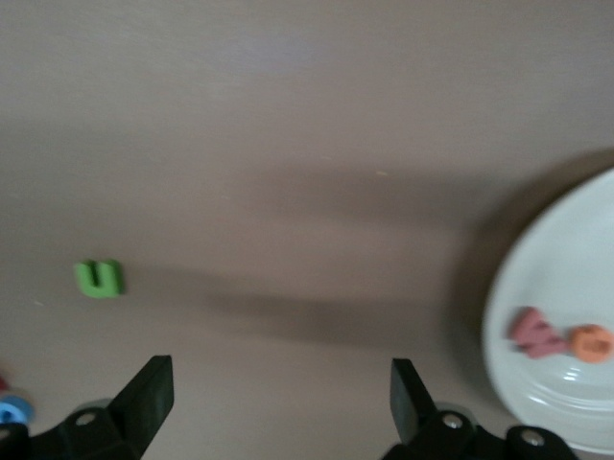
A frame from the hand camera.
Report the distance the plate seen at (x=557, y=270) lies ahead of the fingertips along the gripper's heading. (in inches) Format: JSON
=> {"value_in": 2.5}
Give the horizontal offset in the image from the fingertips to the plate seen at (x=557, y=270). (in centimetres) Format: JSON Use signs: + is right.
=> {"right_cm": 16.4}
